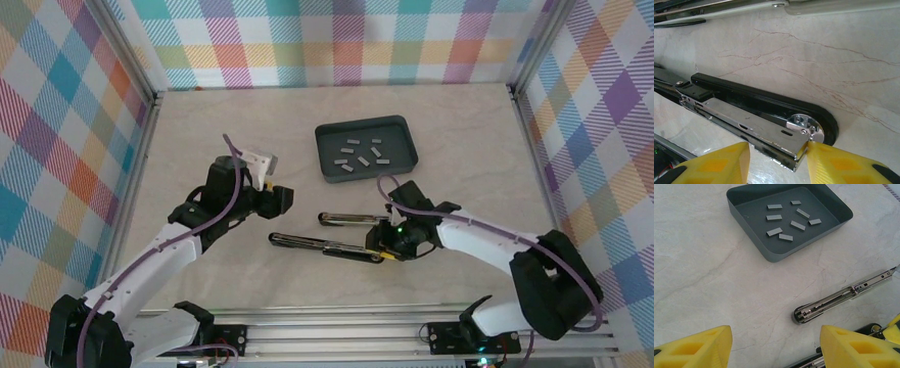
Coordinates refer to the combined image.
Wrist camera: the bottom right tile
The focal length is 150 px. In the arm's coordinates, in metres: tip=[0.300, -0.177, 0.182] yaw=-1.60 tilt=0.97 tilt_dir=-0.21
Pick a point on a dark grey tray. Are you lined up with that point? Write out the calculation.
Dark grey tray: pixel (754, 212)
Where the gripper would land if lowered vertically: (749, 347)
Offset right in the image ~ -0.012 m (measured parallel to the ground, though from here the point appears right of the landing spot)
Offset up in the image ~ 0.283 m
Image right, in the arm's axes = (cos(yaw), sin(yaw)) = (cos(-1.60), sin(-1.60)) = (-0.029, -1.000)
Image up, in the arm's axes = (-sin(yaw), cos(yaw)) = (1.000, -0.029)
Move = offset right * image right + offset up * image up = -0.012 * (-0.029, -1.000) + 0.283 * (1.000, -0.029) = (0.283, 0.004) m
Target = tip + move = (0.300, -0.177) + (0.283, 0.004) = (0.583, -0.173) m
Distance to move = sqrt(0.283**2 + 0.004**2) = 0.283 m
Lined up (within 0.02 m)? 0.283 >= 0.02, so no
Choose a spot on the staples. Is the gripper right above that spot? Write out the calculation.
Staples: pixel (785, 237)
Where the gripper would land if lowered vertically: (749, 347)
Offset right in the image ~ 0.061 m
Offset up in the image ~ 0.220 m
Image right, in the arm's axes = (cos(yaw), sin(yaw)) = (cos(-1.60), sin(-1.60)) = (-0.029, -1.000)
Image up, in the arm's axes = (-sin(yaw), cos(yaw)) = (1.000, -0.029)
Move = offset right * image right + offset up * image up = 0.061 * (-0.029, -1.000) + 0.220 * (1.000, -0.029) = (0.218, -0.067) m
Target = tip + move = (0.300, -0.177) + (0.218, -0.067) = (0.518, -0.244) m
Distance to move = sqrt(0.218**2 + (-0.067)**2) = 0.228 m
Lined up (within 0.02 m)? 0.228 >= 0.02, so no
